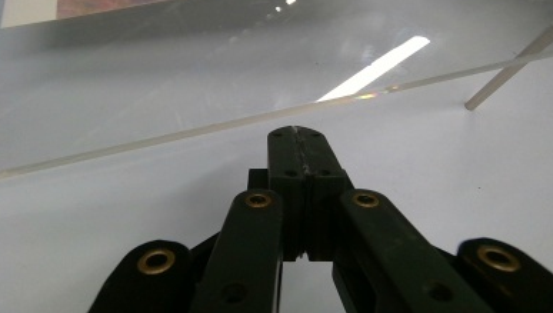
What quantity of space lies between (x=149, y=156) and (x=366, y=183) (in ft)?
0.334

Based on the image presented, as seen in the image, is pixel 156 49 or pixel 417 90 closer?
pixel 156 49

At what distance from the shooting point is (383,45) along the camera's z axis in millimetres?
201

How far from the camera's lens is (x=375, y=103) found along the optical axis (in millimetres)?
176

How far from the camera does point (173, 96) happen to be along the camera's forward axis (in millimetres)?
154

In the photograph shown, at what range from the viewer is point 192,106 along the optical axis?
15.3cm

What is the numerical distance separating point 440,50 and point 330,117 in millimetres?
107

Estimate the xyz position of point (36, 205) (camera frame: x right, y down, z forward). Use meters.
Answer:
(-0.094, 0.019, 0.119)

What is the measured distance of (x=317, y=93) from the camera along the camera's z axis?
17.2 centimetres

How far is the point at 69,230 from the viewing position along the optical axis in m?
0.117

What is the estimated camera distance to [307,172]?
8.4 centimetres

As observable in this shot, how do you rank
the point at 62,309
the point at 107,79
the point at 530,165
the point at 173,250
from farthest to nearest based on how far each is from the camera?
the point at 530,165 → the point at 107,79 → the point at 62,309 → the point at 173,250

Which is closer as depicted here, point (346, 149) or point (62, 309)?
point (62, 309)

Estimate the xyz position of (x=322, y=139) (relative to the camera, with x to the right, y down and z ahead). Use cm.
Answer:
(1.5, -0.6, 10.2)

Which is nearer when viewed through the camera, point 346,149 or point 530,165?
point 346,149

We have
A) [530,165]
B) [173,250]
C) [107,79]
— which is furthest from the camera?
[530,165]

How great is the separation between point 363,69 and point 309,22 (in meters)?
0.047

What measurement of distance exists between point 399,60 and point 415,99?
1.20 inches

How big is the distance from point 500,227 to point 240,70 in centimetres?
15.5

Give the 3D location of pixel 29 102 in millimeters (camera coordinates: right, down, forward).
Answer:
(-113, -25, 138)

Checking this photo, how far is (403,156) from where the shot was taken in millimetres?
163

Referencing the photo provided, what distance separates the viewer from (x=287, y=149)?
0.095m

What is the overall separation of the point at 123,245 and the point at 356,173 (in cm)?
10.7
